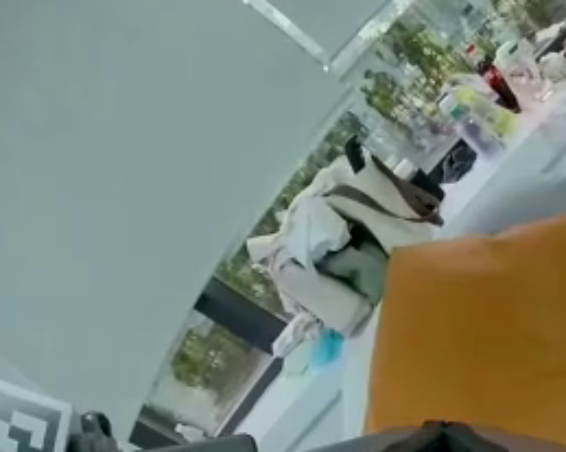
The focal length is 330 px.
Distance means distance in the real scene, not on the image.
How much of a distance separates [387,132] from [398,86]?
6.91 inches

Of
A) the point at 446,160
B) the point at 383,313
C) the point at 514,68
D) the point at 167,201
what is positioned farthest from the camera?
the point at 167,201

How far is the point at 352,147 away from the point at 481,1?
863 mm

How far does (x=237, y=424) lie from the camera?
1.42 metres

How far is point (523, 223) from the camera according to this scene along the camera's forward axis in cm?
45.8

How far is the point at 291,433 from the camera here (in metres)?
1.02

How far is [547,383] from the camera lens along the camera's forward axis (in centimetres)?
27.9

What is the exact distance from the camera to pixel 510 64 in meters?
0.69

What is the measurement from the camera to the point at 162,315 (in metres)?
1.20

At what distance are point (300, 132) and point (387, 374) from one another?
2.275 feet

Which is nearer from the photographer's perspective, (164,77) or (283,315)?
(164,77)

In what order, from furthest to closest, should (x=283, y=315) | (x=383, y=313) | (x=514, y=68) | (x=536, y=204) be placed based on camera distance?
(x=283, y=315) > (x=514, y=68) > (x=383, y=313) > (x=536, y=204)

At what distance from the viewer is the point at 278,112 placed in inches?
37.55

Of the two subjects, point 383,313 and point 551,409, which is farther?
point 383,313

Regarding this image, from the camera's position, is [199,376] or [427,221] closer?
[427,221]

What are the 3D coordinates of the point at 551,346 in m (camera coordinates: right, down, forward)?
(0.319, 0.153, 0.296)

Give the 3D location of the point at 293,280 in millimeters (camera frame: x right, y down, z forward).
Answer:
(24, 135, 851)

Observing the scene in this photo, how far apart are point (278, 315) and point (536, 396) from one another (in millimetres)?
1058

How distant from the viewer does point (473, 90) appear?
30.77 inches

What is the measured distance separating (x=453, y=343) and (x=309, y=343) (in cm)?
64.9

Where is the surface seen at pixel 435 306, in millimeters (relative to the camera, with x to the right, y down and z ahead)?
(236, 131, 480)

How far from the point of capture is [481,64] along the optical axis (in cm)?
78.4

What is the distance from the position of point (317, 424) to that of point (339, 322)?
0.42 m
